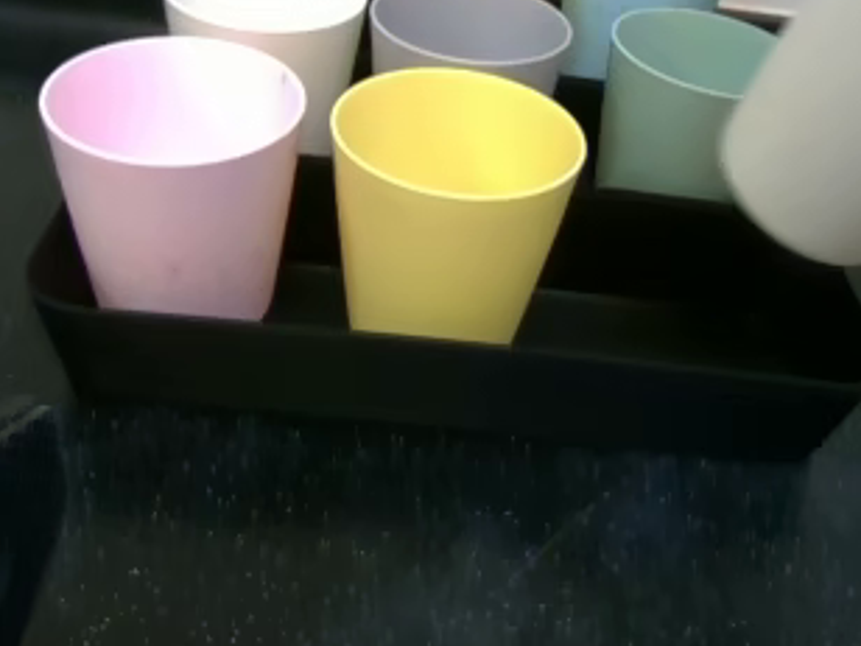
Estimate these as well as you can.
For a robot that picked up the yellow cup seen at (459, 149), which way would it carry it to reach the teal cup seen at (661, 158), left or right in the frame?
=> right
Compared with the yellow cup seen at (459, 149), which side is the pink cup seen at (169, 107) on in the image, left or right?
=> left
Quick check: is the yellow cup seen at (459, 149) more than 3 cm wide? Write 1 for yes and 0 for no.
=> 1
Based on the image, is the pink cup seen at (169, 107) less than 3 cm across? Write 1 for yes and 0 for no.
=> 0
